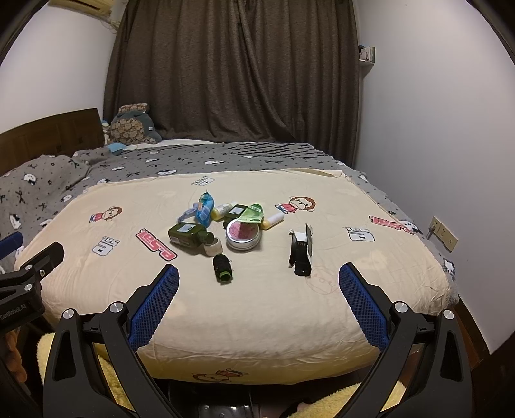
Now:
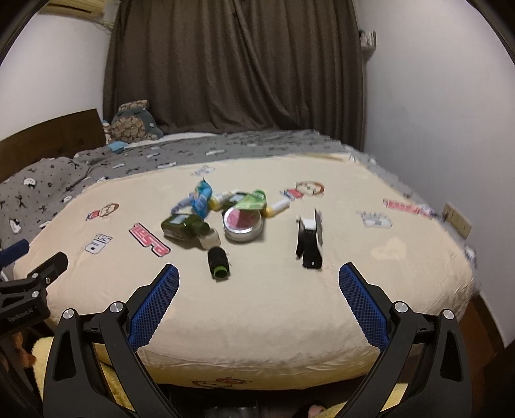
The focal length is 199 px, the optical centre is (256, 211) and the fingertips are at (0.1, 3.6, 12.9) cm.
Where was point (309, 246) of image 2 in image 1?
[300, 256]
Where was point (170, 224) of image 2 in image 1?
[177, 232]
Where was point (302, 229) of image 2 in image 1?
[294, 241]
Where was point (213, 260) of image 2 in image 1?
[218, 266]
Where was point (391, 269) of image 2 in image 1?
[372, 277]
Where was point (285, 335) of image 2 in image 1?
[281, 330]
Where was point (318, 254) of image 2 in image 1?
[308, 263]
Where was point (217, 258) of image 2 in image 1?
[221, 264]
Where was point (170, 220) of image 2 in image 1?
[177, 228]
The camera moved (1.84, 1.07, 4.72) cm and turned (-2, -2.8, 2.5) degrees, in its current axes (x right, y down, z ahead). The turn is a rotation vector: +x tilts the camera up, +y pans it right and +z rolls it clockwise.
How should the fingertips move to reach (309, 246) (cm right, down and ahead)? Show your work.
In image 1: (300, 256)
Lens distortion: small
Corrected for the turn = (300, 256) rotated by (2, 2.8, -2.5) degrees = (312, 247)
Shift in x = 312 − 309 = 3 px, too small to triangulate
Estimated depth ≈ 28.4 cm
Right of the camera ≈ 7.9 cm
Down from the camera ≈ 5.2 cm
From the fingertips = (right, down, depth) − fingertips = (7.9, 5.2, 28.4) − (0.1, 3.6, 12.9) = (7.8, 1.6, 15.5) cm
If I closed now, would that point be between the fingertips? no
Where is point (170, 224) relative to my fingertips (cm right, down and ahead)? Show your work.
In image 1: (177, 232)
Lens distortion: too large to triangulate
Estimated depth ≈ 32.8 cm
Right of the camera ≈ -15.3 cm
Down from the camera ≈ 2.3 cm
From the fingertips = (right, down, depth) − fingertips = (-15.3, 2.3, 32.8) − (0.1, 3.6, 12.9) = (-15.4, -1.3, 19.9) cm
If I closed now, would that point be between the fingertips? no
